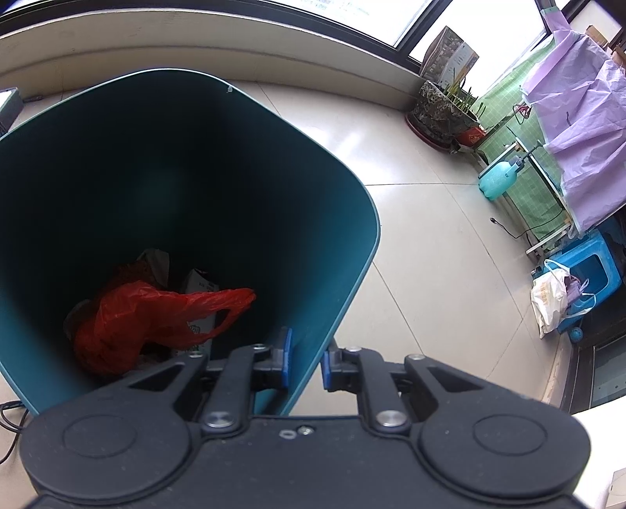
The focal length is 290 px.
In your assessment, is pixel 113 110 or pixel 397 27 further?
pixel 397 27

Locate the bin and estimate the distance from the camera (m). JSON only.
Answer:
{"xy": [157, 176], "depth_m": 0.212}

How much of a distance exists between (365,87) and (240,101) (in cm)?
98.7

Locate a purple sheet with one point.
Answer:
(579, 118)

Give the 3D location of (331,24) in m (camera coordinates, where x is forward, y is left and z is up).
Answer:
(0.662, -0.063, 0.752)

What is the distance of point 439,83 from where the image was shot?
3.552ft

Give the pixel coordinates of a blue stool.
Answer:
(591, 270)

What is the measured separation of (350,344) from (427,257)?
0.329 metres

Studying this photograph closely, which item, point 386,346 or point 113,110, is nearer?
point 113,110

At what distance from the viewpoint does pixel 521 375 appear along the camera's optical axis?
2.028 feet

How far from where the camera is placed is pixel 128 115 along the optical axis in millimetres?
153

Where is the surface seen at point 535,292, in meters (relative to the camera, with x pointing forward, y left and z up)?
(0.856, -0.858, -0.097)

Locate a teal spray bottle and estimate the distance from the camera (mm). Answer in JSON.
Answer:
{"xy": [499, 180], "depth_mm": 1028}

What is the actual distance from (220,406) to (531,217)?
170.7 cm

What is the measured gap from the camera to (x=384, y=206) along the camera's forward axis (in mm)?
664

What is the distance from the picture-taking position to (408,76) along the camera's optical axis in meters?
0.953

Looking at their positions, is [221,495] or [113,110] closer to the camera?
[221,495]

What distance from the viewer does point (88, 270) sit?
0.212 meters

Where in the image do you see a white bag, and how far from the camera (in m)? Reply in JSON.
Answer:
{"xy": [548, 302], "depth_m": 0.775}

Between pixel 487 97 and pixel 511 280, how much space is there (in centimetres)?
106.8

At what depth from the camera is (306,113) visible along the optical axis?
0.735 meters

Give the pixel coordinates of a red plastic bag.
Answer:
[149, 313]

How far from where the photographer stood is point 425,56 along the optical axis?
0.938 meters
